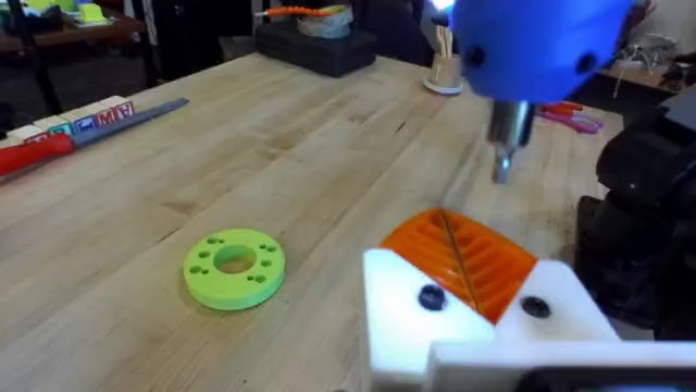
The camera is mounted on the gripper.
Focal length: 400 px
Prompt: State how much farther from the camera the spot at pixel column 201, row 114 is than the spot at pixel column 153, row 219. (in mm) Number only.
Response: 208

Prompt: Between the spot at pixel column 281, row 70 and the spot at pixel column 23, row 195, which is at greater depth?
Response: spot at pixel column 281, row 70

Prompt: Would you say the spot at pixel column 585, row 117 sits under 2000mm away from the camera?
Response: yes

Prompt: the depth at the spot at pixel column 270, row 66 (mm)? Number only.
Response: 845

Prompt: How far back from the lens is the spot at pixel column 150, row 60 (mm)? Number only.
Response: 2368

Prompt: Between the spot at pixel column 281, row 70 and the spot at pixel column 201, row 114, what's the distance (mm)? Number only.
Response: 261

